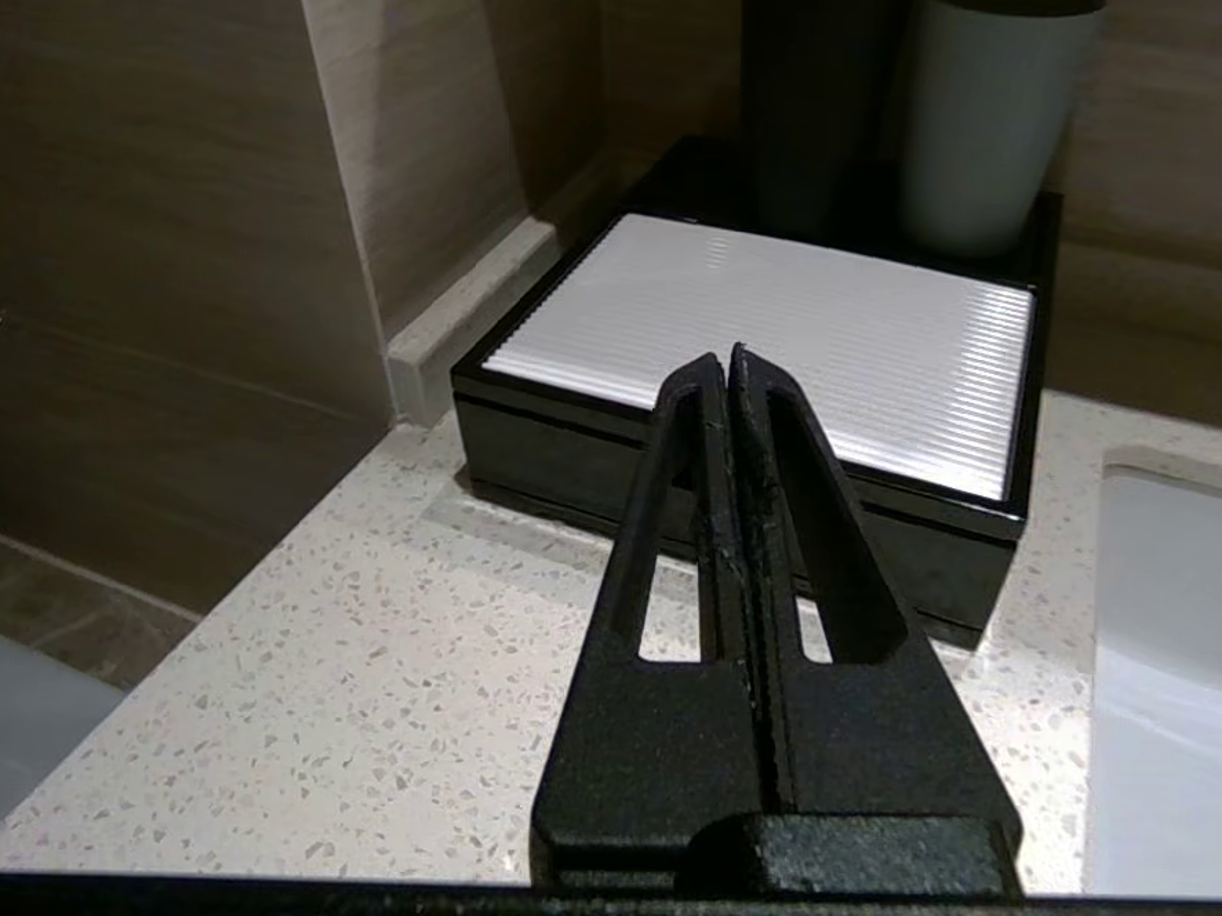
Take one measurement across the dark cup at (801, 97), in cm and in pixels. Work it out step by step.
Real size ≈ 6.8 cm
Edges: (740, 97), (887, 99)
Size in the image = √((887 - 740)² + (99 - 97)²) = 147 px
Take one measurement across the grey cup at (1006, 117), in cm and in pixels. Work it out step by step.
Real size ≈ 6.9 cm
Edges: (912, 91), (1060, 133)
Size in the image = √((1060 - 912)² + (133 - 91)²) = 154 px
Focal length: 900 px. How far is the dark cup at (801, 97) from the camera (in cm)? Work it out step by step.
Distance from the camera = focal length · real size / size in the image = 900 · 6.8 / 147 = 41.6 cm
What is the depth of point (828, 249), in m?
0.425
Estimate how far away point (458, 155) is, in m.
0.424
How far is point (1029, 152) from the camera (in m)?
0.399
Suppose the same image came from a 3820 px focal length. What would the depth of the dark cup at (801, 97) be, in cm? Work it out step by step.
Distance from the camera = focal length · real size / size in the image = 3820 · 6.8 / 147 = 176.7 cm
